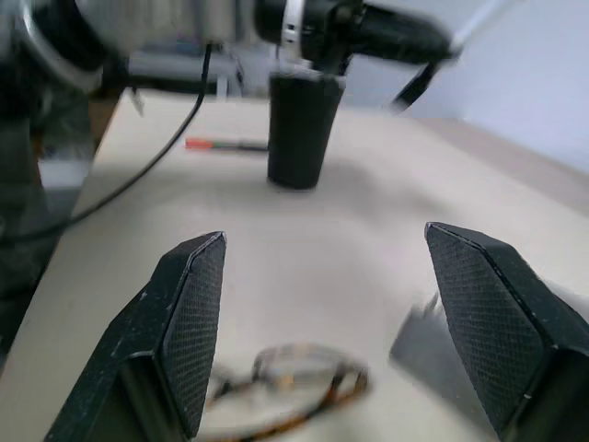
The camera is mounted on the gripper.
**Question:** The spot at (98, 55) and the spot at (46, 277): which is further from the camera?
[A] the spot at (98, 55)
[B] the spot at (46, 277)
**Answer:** A

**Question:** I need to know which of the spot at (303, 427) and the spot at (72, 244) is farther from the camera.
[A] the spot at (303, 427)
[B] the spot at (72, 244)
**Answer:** B

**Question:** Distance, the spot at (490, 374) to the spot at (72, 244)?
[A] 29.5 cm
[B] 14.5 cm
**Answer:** A

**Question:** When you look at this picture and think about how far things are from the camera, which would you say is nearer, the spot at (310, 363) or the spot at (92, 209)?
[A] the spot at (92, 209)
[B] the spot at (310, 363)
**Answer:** B

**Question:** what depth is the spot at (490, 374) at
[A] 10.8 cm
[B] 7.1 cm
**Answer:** B

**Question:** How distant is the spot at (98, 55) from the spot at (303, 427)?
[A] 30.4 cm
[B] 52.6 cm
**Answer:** A

